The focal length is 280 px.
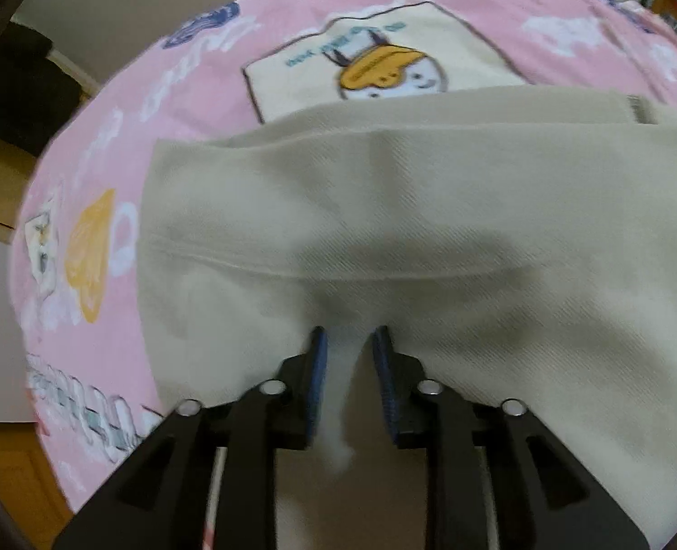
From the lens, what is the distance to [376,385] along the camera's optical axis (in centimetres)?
11.3

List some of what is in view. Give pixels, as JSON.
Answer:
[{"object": "pink bedspread", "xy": [121, 121]}]

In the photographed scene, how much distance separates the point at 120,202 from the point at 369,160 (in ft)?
0.838

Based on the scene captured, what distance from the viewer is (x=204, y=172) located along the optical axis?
0.151 metres

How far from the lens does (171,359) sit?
146 mm

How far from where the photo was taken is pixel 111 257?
0.205m

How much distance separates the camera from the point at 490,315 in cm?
10.0

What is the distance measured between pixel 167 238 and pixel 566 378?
0.228 metres

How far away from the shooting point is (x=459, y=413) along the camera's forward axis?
0.221 ft

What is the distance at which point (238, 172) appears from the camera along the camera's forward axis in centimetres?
14.4

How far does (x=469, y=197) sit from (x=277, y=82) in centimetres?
16.6

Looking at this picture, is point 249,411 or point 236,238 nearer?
point 249,411

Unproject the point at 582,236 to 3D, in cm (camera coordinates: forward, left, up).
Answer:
(8.7, -10.8, 1.6)

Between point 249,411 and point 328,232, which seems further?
point 328,232

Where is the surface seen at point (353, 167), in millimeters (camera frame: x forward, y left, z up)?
(122, -7, 49)

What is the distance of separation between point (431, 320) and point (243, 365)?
0.093 metres

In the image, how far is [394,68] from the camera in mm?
139

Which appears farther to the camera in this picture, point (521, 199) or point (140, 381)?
point (140, 381)
